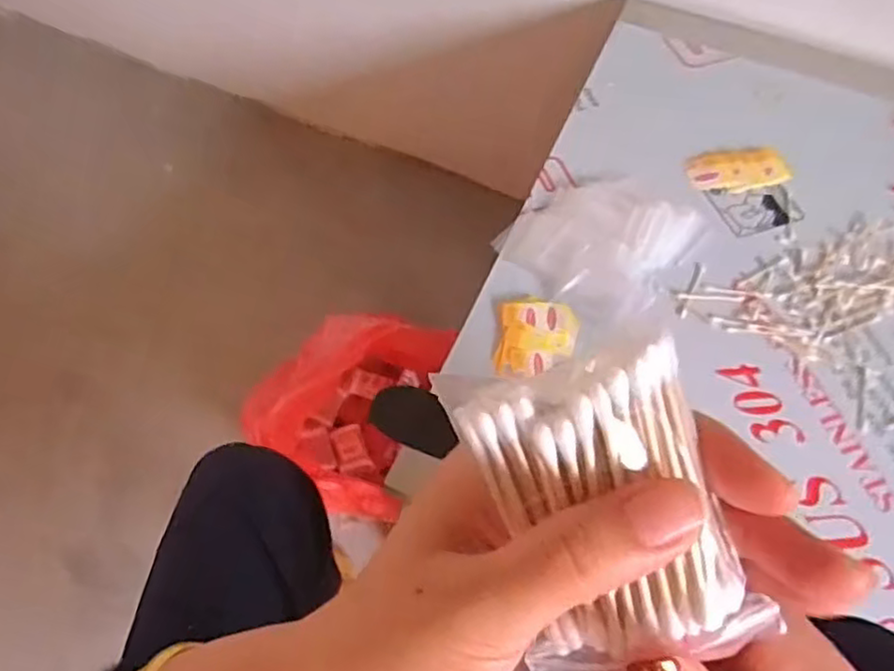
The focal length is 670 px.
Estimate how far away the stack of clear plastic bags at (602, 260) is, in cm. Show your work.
Edge pixels: (514, 222), (667, 295)
Actual span ~ 19.1 cm
Span in pixels = sqrt((667 - 514)**2 + (295 - 222)**2) = 170 px
Depth = focal length * actual span / span in pixels = 670 * 19.1 / 170 = 75.3 cm
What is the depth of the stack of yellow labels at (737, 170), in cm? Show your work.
Edge pixels: (686, 174), (789, 168)
Actual span ~ 12.4 cm
Span in pixels = sqrt((789 - 686)**2 + (174 - 168)**2) = 103 px
Depth = focal length * actual span / span in pixels = 670 * 12.4 / 103 = 80.7 cm
